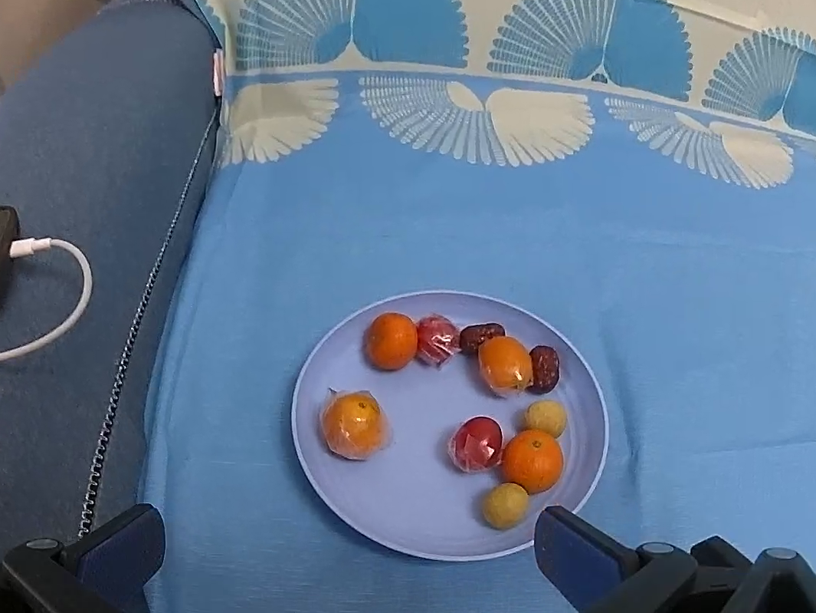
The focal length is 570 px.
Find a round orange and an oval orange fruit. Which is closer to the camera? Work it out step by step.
Round orange: at (533, 460), depth: about 32.2 cm
Oval orange fruit: at (504, 360), depth: about 36.6 cm
Compare the depths: 32.2 < 36.6
Answer: round orange
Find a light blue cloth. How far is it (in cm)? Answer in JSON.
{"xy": [763, 339], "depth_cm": 39.8}
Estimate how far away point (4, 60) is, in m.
0.764
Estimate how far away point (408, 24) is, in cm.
56.8
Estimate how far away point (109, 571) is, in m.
0.105
